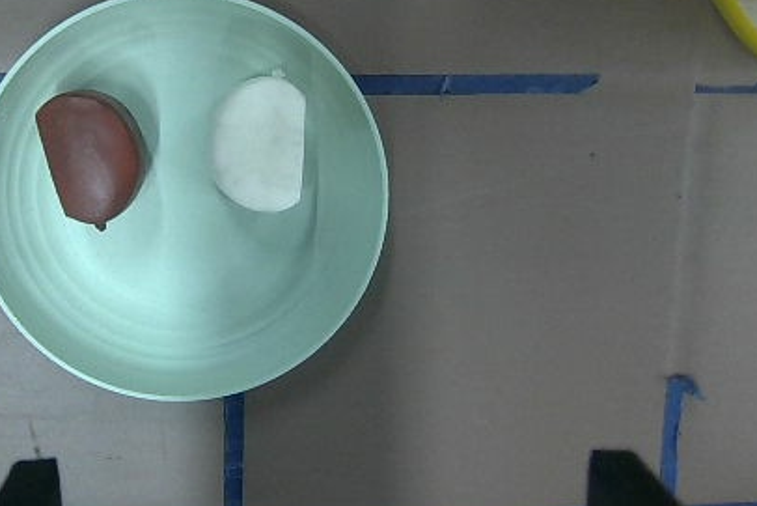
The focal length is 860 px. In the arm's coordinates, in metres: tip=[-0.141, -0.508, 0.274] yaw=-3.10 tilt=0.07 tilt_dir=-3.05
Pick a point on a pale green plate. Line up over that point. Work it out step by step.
Pale green plate: at (198, 297)
Spot straight below the gripper: (240, 222)
Error right in the image ≈ -0.023 m
Error up in the image ≈ -0.038 m
Image right, in the arm's axes = (cos(yaw), sin(yaw)) = (cos(-3.10), sin(-3.10)) = (-0.999, -0.042)
Image up, in the arm's axes = (-sin(yaw), cos(yaw)) = (0.042, -0.999)
Move = error right * image right + error up * image up = -0.023 * (-0.999, -0.042) + (-0.038) * (0.042, -0.999) = (0.021, 0.039) m
Target = tip + move = (-0.141, -0.508) + (0.021, 0.039) = (-0.120, -0.469) m
Distance to move = sqrt(0.021^2 + 0.039^2) = 0.044 m
Lined up before moving (within 0.02 m)? 0.044 >= 0.02, so no
